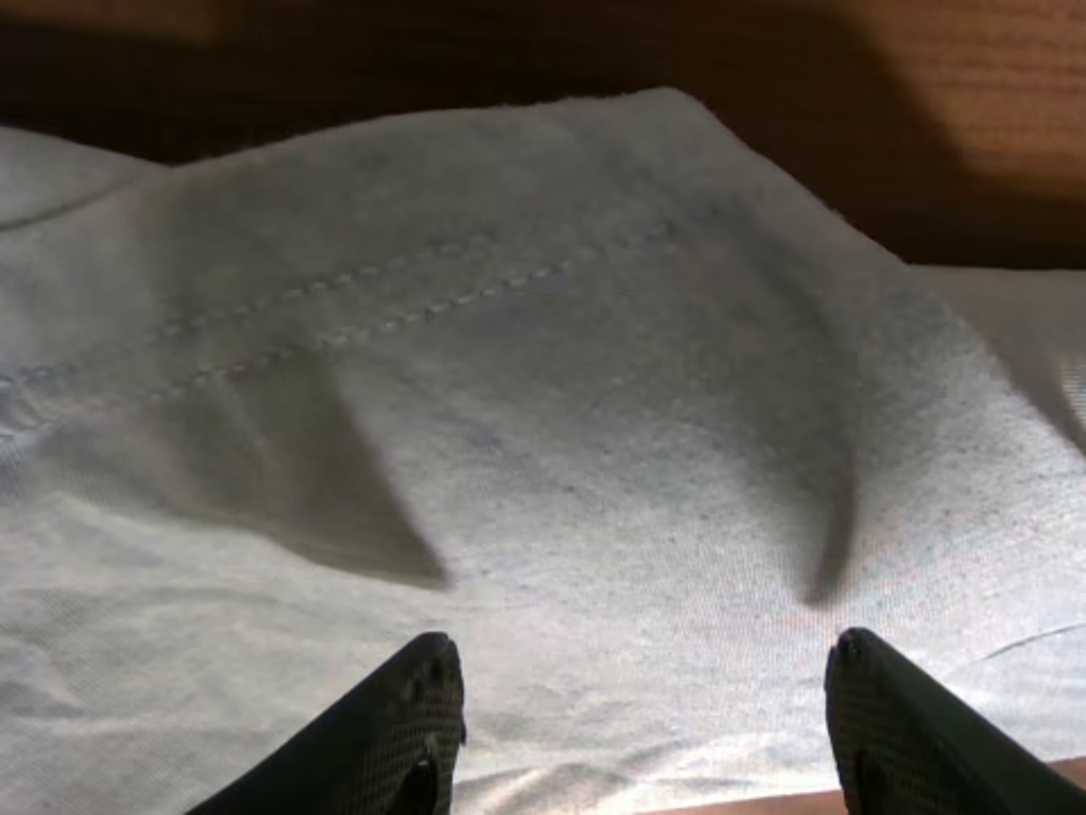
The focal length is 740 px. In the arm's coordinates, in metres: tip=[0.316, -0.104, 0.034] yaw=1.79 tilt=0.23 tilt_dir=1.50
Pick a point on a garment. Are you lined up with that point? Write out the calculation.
Garment: at (476, 374)
Spot straight below the gripper: (605, 535)
Gap right in the image ≈ -0.017 m
Gap up in the image ≈ 0.027 m
Image right, in the arm's axes = (cos(yaw), sin(yaw)) = (cos(1.79), sin(1.79)) = (-0.217, 0.976)
Image up, in the arm's axes = (-sin(yaw), cos(yaw)) = (-0.976, -0.217)
Move = gap right × image right + gap up × image up = -0.017 × (-0.217, 0.976) + 0.027 × (-0.976, -0.217) = (-0.023, -0.022) m
Goal = tip + move = (0.316, -0.104) + (-0.023, -0.022) = (0.293, -0.126) m
Length of the move = √((-0.023)² + (-0.022)²) = 0.032 m
Lined up (within 0.02 m)? 0.032 ≥ 0.02, so no
